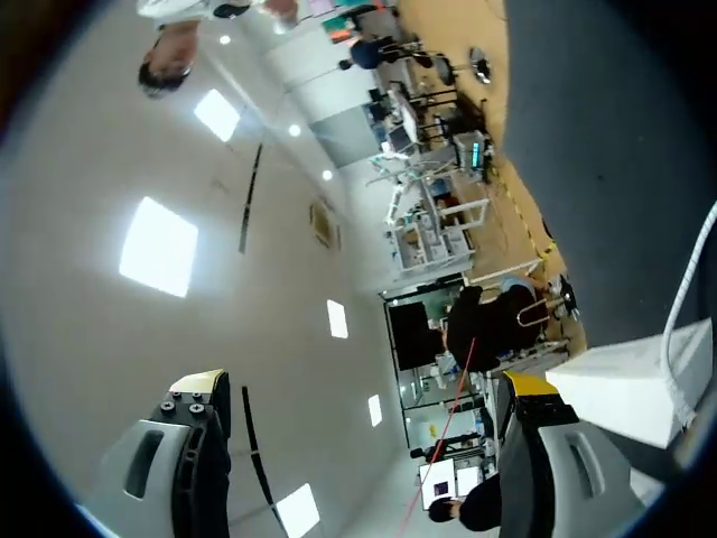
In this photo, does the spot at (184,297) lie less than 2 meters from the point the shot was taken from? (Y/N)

Y.

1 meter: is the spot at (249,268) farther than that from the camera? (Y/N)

Y.

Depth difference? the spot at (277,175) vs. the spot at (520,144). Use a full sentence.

Taking the spot at (520,144) as the reference, the spot at (277,175) is farther away by 2.75 meters.

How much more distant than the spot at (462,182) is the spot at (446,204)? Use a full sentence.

The spot at (446,204) is more remote from the camera than the spot at (462,182) by 0.88 meters.

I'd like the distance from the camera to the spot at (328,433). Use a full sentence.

Seen from the camera, the spot at (328,433) lies at a depth of 2.56 meters.

